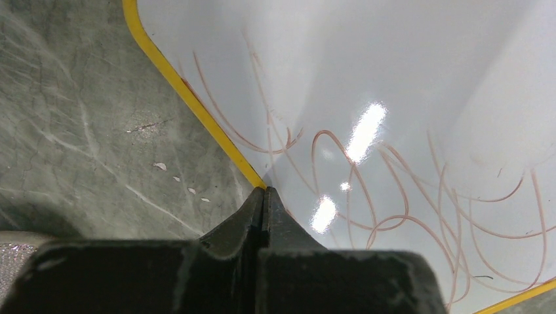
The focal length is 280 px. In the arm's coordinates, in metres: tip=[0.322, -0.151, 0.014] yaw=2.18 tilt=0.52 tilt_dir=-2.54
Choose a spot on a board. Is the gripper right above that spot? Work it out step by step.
Board: pixel (406, 98)
Where the gripper would land: (266, 186)
Gap right in the image ~ 0.069 m
Gap up in the image ~ 0.048 m
Image right, in the arm's axes = (cos(yaw), sin(yaw)) = (cos(2.18), sin(2.18)) = (-0.572, 0.820)
Image up, in the arm's axes = (-sin(yaw), cos(yaw)) = (-0.820, -0.572)
Move = gap right * image right + gap up * image up = 0.069 * (-0.572, 0.820) + 0.048 * (-0.820, -0.572) = (-0.079, 0.029) m
Target = tip + move = (0.322, -0.151) + (-0.079, 0.029) = (0.243, -0.122) m
Length of the move = sqrt((-0.079)**2 + 0.029**2) = 0.084 m
Lined up (within 0.02 m)? 0.084 >= 0.02, so no
